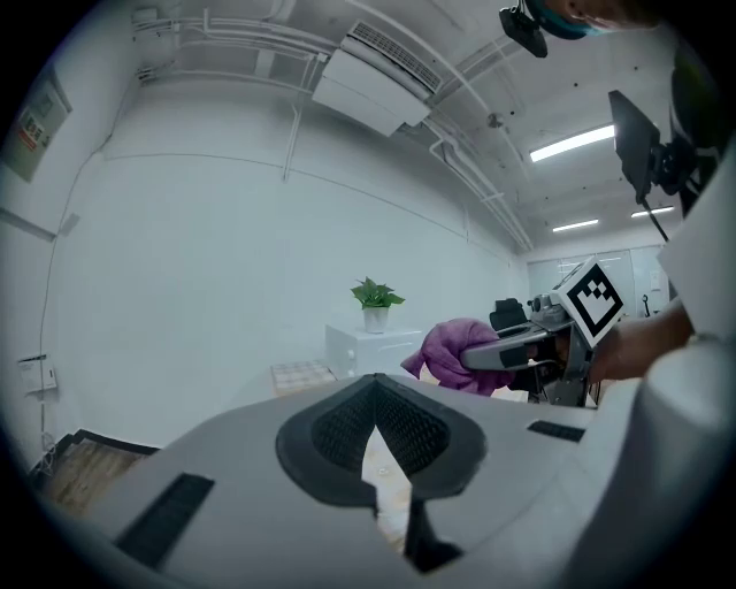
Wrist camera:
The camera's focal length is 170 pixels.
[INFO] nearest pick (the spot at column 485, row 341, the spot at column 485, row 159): The spot at column 485, row 341
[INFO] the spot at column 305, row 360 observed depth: 43 inches
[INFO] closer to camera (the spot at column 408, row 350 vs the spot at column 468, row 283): The spot at column 408, row 350
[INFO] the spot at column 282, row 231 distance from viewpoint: 42 inches
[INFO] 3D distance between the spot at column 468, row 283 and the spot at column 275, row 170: 107 inches
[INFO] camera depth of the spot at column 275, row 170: 41 inches
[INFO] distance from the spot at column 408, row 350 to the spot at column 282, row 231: 42 inches
